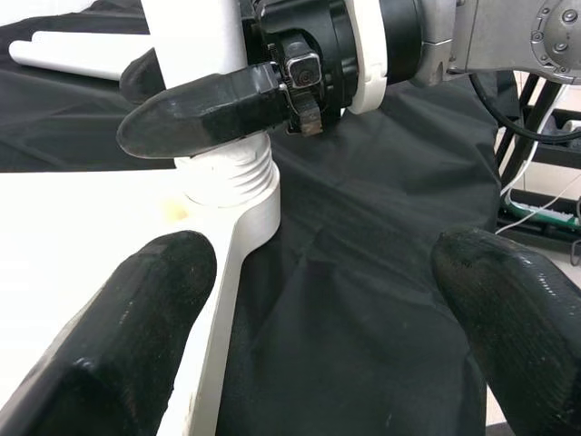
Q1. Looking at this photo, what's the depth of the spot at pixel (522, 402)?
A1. 7 centimetres

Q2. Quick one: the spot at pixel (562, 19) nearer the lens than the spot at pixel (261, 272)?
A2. yep

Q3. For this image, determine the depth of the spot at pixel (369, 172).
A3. 26 centimetres

